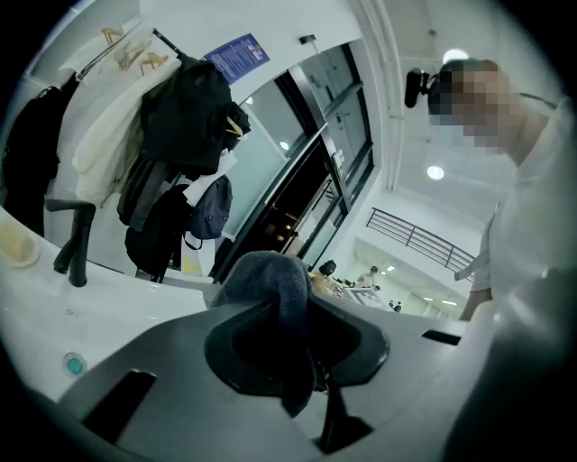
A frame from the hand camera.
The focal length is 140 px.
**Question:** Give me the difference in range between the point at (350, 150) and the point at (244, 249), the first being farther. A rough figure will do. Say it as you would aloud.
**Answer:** ninety-eight centimetres

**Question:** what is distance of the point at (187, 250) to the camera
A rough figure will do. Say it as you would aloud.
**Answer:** sixty-six centimetres

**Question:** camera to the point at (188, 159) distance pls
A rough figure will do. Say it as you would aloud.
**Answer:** forty-two centimetres

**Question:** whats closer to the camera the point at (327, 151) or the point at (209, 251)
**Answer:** the point at (209, 251)

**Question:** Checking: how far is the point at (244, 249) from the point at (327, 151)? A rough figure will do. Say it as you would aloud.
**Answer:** one hundred ninety-two centimetres

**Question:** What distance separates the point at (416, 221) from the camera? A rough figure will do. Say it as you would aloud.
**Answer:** three hundred fifty-one centimetres

